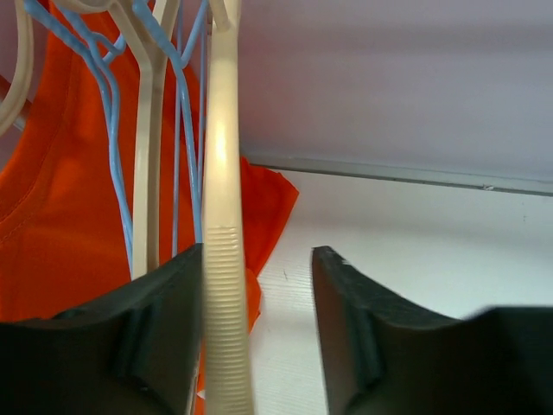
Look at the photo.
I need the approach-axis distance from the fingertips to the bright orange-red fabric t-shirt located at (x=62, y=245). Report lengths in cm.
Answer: 2.0
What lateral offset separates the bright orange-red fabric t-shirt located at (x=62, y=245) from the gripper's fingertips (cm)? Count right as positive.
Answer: -11.0
